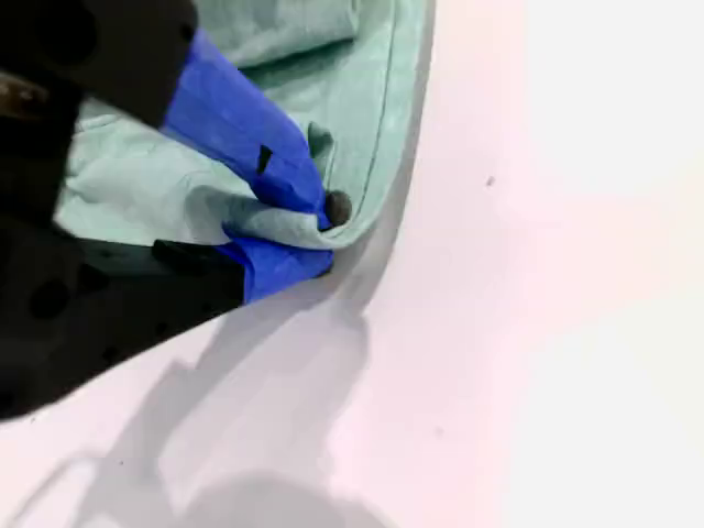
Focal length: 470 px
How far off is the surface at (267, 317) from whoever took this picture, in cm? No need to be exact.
16 centimetres

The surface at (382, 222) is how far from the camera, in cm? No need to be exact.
16 centimetres

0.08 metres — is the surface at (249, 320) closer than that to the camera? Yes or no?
no

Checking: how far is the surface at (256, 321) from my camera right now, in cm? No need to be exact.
16 centimetres

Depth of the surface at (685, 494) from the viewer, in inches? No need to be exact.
4 inches

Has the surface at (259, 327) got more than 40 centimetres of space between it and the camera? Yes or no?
no

